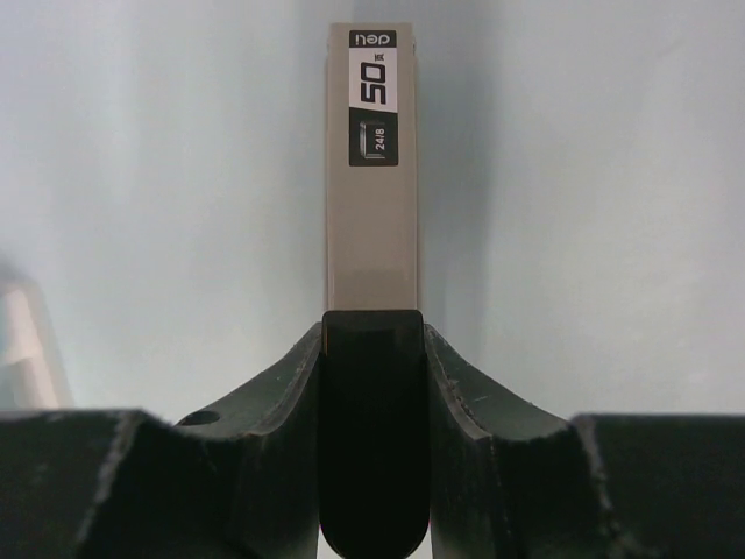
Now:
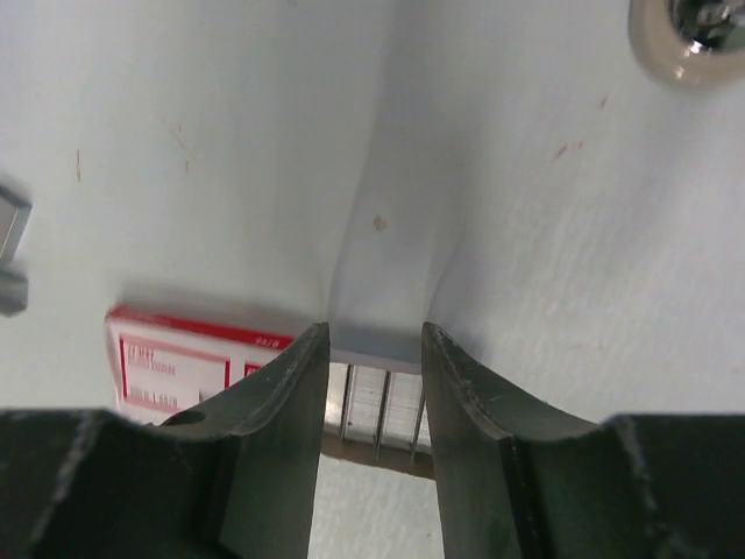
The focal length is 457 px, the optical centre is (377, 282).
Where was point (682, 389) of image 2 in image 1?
out of view
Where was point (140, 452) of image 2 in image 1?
on the gripper
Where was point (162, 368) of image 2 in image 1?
out of view
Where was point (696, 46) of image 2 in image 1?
out of view
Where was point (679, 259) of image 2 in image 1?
out of view
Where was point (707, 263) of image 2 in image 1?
out of view
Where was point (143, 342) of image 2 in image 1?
out of view
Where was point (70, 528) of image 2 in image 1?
on the gripper
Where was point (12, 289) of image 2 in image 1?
out of view
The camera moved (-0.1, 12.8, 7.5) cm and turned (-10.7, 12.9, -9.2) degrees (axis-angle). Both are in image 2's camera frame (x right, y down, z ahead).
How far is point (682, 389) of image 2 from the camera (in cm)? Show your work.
Same point in image 1: out of view, so can't triangulate
Depth ≈ 14.4 cm
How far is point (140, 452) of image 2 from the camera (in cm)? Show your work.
Same point in image 1: it moves with the camera, so can't triangulate
Depth ≈ 3.8 cm
